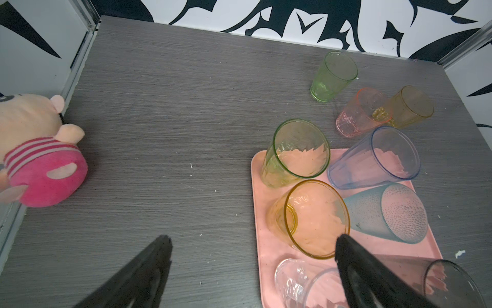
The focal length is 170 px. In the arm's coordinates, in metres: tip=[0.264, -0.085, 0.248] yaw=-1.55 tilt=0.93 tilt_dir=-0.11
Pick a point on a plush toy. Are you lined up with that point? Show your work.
Plush toy: pixel (57, 163)
Spot straight below the gripper: (227, 240)
Offset right in the image ≈ -0.246 m
Offset up in the image ≈ 0.094 m
Image right, in the arm's axes = (cos(yaw), sin(yaw)) = (cos(-1.55), sin(-1.55)) = (0.021, -1.000)
Image up, in the arm's axes = (-sin(yaw), cos(yaw)) = (1.000, 0.021)
Move = offset right × image right + offset up × image up = -0.246 × (0.021, -1.000) + 0.094 × (1.000, 0.021) = (0.089, 0.248) m
Goal = tip + move = (0.264, -0.085) + (0.089, 0.248) = (0.353, 0.163) m
Length of the move = √(0.089² + 0.248²) = 0.263 m
Lined up (within 0.02 m)? 0.263 ≥ 0.02, so no
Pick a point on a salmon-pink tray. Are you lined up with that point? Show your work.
Salmon-pink tray: pixel (274, 250)
Spot straight below the gripper: (227, 240)
Offset right in the image ≈ 0.085 m
Offset up in the image ≈ -0.018 m
Image right, in the arm's axes = (cos(yaw), sin(yaw)) = (cos(-1.55), sin(-1.55)) = (0.021, -1.000)
Image up, in the arm's axes = (-sin(yaw), cos(yaw)) = (1.000, 0.021)
Move = offset right × image right + offset up × image up = 0.085 × (0.021, -1.000) + (-0.018) × (1.000, 0.021) = (-0.016, -0.085) m
Goal = tip + move = (0.264, -0.085) + (-0.016, -0.085) = (0.248, -0.170) m
Length of the move = √((-0.016)² + (-0.085)²) = 0.086 m
Lined up (within 0.02 m)? 0.086 ≥ 0.02, so no
